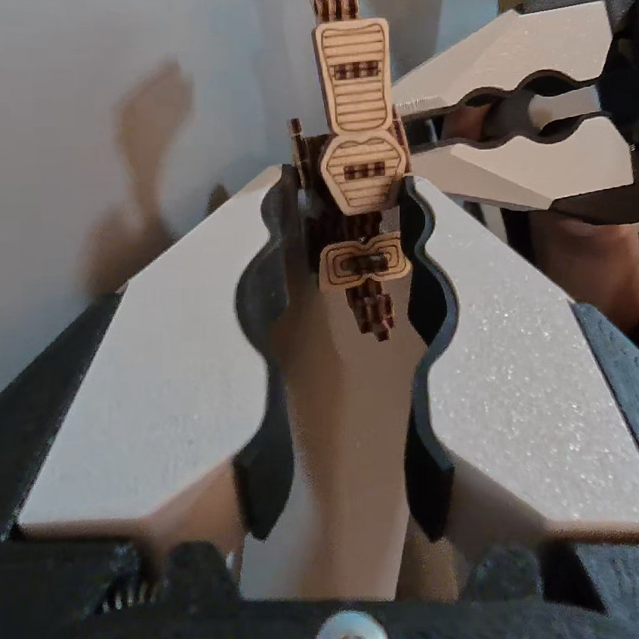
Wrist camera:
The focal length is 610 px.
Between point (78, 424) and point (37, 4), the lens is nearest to point (78, 424).
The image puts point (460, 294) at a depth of 3.7 inches.
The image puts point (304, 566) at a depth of 7.1 inches.
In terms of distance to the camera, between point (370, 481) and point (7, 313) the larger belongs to point (370, 481).
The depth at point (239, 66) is 6.1 inches.
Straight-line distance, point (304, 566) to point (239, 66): 5.4 inches.
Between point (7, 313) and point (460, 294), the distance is 2.8 inches.
